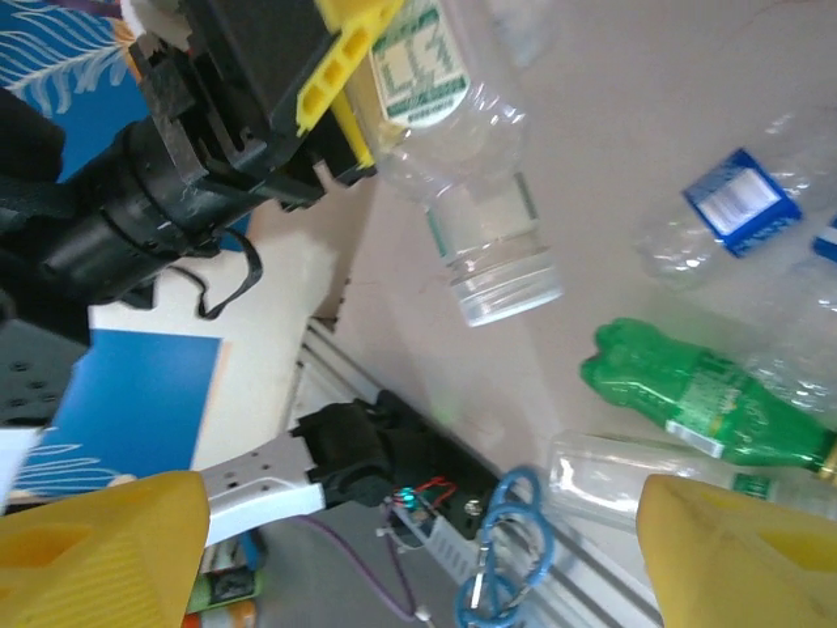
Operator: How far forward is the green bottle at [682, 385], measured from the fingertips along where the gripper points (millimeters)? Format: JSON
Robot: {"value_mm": 191}
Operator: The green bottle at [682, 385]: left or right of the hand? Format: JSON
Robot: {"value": "right"}
